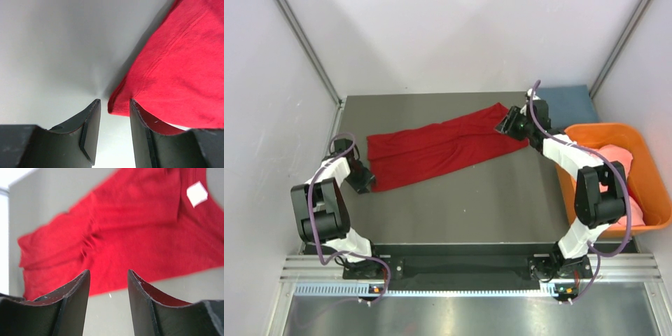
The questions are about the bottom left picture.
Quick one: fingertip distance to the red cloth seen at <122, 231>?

Approximately 14.6 cm.

